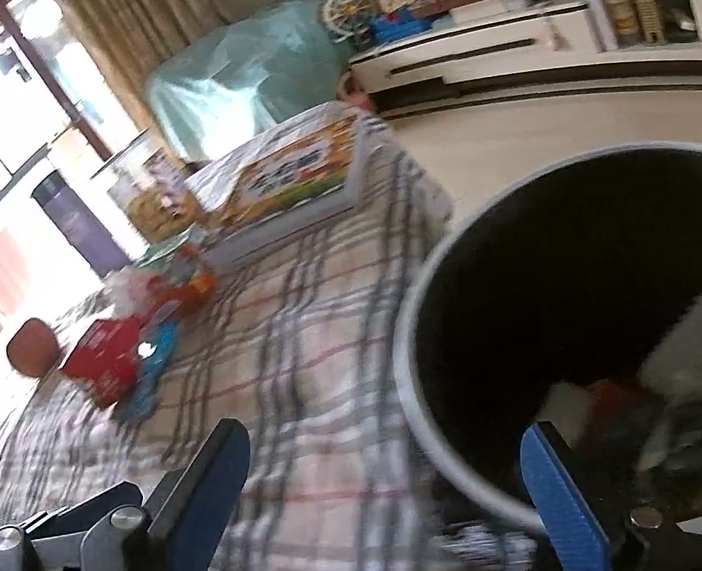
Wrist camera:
From where this photo was taken, how far away is pixel (367, 95), in inches? A rough figure will do. 78 in
Where in the image can you see a red wrapper? (106, 357)
